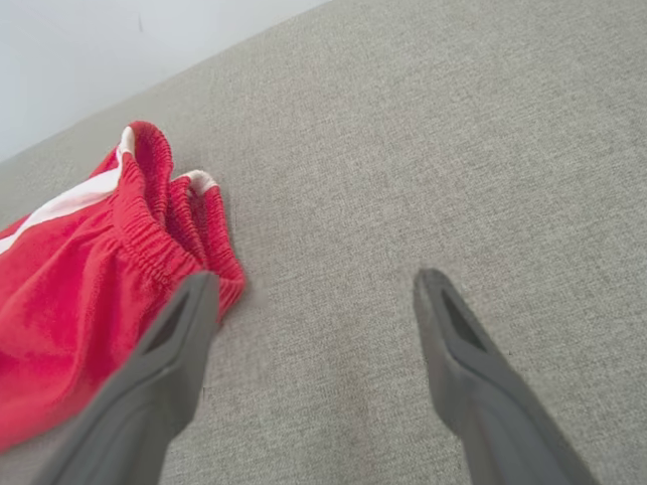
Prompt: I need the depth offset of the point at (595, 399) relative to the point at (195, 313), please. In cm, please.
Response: Around 5.2 cm.

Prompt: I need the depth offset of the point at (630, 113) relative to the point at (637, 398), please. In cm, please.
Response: Around 6.1 cm.

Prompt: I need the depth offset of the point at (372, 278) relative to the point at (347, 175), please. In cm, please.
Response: Around -3.9 cm.

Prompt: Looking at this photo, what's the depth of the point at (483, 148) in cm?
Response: Around 22.0 cm.

